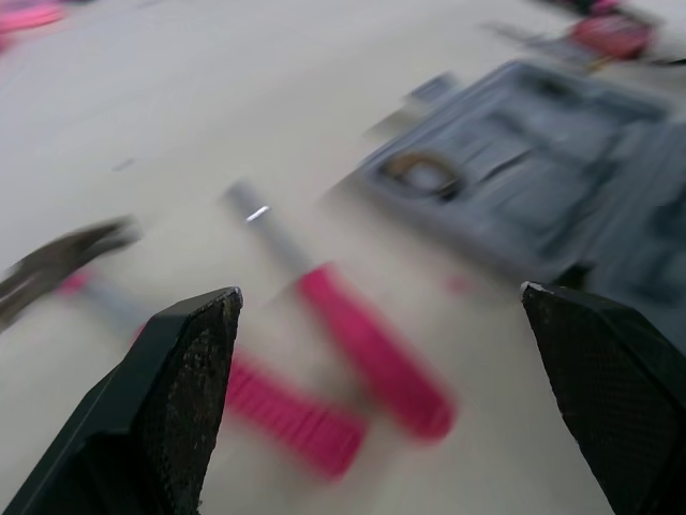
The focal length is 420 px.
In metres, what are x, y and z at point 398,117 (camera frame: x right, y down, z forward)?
(0.038, -0.102, 0.300)

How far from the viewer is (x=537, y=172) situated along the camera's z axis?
24.7 centimetres

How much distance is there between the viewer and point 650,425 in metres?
0.06

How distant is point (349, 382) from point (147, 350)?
10.5cm

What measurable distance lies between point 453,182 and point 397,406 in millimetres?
137

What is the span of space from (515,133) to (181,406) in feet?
0.90

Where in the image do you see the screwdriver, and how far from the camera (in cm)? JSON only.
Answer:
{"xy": [371, 359], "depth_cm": 15.7}

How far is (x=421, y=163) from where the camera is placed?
248 millimetres

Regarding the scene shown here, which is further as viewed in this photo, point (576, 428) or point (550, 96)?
point (550, 96)

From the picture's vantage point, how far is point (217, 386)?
0.08 m

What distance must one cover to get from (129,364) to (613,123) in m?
0.33

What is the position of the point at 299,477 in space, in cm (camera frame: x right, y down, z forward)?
(-1.4, 6.9, 13.2)

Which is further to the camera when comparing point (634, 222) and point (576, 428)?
point (634, 222)

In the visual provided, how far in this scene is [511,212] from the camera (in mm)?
219

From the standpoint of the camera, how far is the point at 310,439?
136 millimetres

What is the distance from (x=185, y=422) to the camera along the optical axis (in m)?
0.07

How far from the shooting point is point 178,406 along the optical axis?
6.6cm

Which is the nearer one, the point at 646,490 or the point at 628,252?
the point at 646,490
